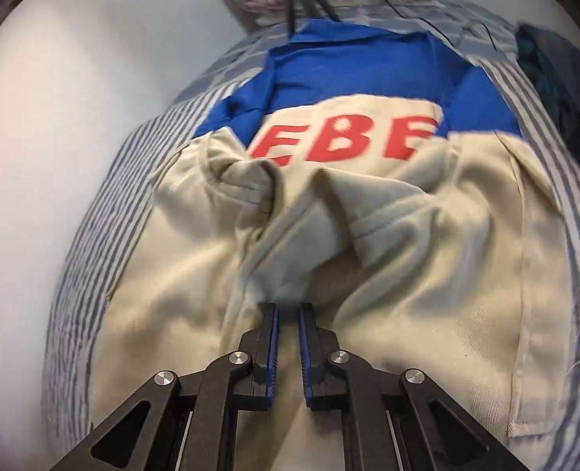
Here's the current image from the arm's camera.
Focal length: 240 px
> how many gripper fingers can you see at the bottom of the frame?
Two gripper fingers are visible.
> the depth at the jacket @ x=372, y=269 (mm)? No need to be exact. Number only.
100
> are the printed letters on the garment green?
No, the letters are red.
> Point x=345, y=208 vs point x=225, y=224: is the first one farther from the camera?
No.
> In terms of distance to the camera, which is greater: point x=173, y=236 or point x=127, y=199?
point x=127, y=199
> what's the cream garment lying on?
a striped fabric cover
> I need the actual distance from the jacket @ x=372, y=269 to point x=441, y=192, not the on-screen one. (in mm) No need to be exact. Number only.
59
